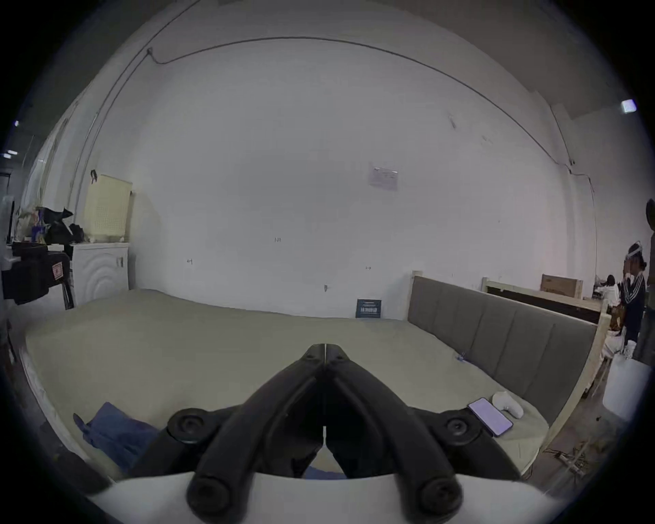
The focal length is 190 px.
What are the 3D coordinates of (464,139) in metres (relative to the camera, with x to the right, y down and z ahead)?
(1.296, -1.167, 1.288)

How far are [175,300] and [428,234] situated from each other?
1.878 meters

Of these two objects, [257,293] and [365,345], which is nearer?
[365,345]

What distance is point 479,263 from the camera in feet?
4.482

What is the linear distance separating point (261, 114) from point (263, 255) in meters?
1.082

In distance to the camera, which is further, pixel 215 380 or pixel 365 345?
pixel 365 345

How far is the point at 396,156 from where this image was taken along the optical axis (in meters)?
1.250

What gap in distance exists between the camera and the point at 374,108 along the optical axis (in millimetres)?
1212

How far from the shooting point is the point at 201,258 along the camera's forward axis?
1.152m

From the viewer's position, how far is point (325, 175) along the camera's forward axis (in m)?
1.214

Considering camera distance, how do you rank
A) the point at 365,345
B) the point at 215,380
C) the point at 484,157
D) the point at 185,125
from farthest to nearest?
the point at 484,157 → the point at 185,125 → the point at 365,345 → the point at 215,380

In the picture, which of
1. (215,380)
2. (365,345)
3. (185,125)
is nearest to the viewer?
(215,380)

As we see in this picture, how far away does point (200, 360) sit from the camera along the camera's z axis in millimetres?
525

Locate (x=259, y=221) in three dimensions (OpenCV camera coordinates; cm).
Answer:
(-44.0, -26.6, 118.5)

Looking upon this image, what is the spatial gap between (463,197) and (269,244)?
1.576 m

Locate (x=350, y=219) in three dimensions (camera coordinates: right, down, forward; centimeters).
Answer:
(14.9, -27.9, 124.6)

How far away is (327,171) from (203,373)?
1.279 metres

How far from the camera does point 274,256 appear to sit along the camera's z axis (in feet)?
3.950

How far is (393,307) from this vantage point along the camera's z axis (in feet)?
4.276

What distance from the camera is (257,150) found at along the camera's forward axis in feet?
3.782

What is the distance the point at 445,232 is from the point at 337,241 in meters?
0.864

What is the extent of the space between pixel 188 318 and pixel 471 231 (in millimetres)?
2119
